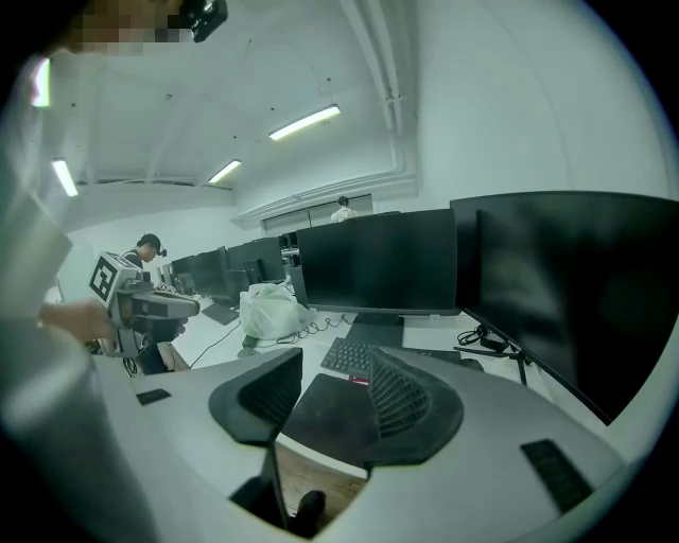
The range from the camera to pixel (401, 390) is 0.072m.
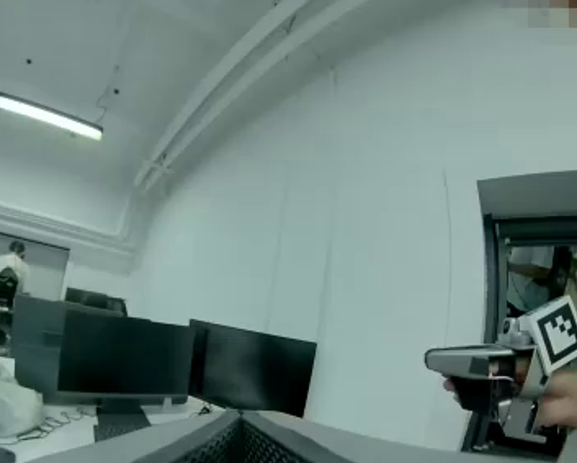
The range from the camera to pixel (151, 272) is 2.720m.
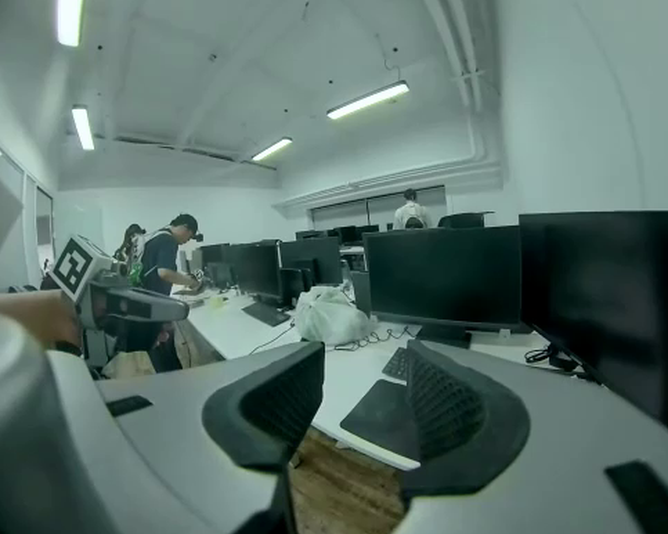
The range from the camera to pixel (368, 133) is 3.350m.
